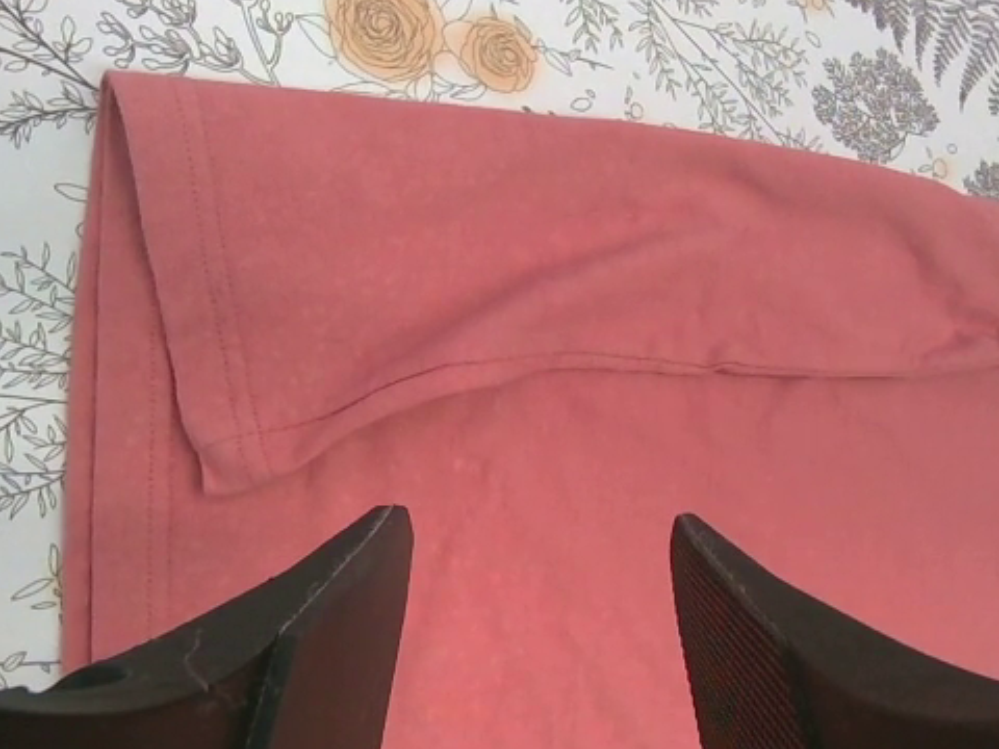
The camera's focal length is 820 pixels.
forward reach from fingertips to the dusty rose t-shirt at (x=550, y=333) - 11.7 cm
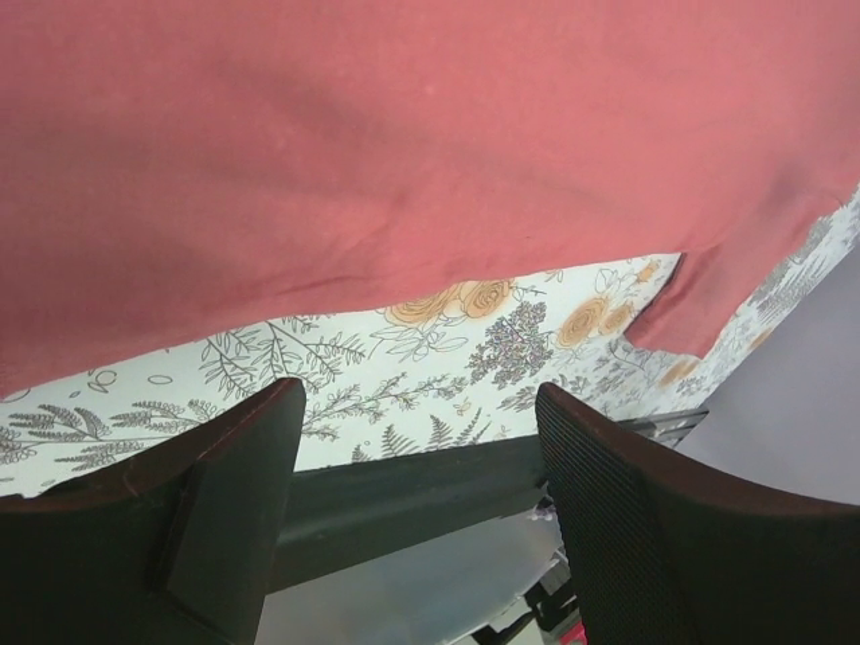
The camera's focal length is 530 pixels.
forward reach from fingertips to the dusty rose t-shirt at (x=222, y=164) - 3.7 cm
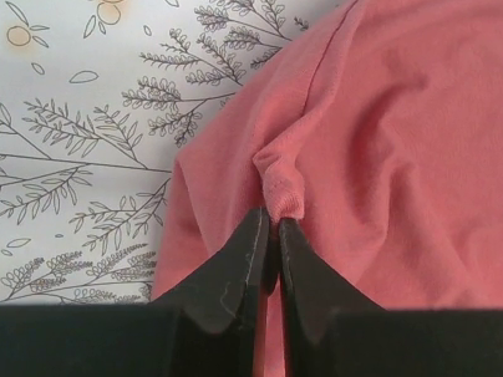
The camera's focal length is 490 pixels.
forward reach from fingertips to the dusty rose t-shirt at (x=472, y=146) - 9.7 cm
